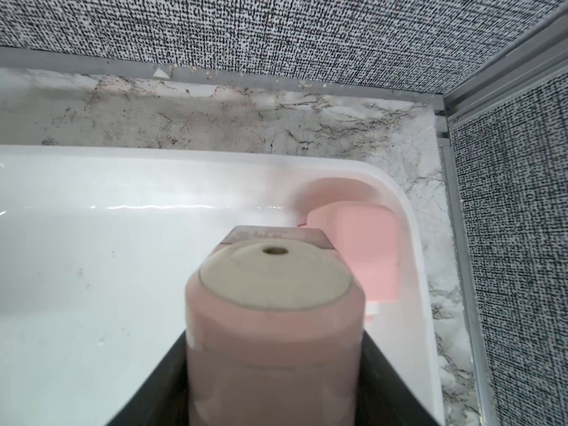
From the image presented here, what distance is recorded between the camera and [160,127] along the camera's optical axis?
0.722 feet

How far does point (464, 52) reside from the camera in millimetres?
282

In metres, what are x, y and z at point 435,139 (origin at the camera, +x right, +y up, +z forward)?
(0.185, 0.085, 0.306)

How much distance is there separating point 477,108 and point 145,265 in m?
0.435

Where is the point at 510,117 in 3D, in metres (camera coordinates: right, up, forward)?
(0.277, 0.109, 0.309)

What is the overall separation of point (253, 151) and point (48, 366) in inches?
9.38

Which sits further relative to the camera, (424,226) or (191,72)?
(424,226)

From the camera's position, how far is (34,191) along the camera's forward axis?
16.7cm

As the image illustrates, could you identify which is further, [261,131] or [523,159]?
[523,159]

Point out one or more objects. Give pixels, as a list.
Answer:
- pink sharpener (274, 316)

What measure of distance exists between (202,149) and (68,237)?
13.3cm

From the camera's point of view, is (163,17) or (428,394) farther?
(163,17)

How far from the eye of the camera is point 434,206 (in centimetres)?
29.2

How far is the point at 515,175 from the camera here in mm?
308

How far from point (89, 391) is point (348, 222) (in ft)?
0.771

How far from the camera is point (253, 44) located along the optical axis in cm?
24.0

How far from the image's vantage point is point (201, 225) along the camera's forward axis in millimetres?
218

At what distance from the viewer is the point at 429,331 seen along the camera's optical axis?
0.187m
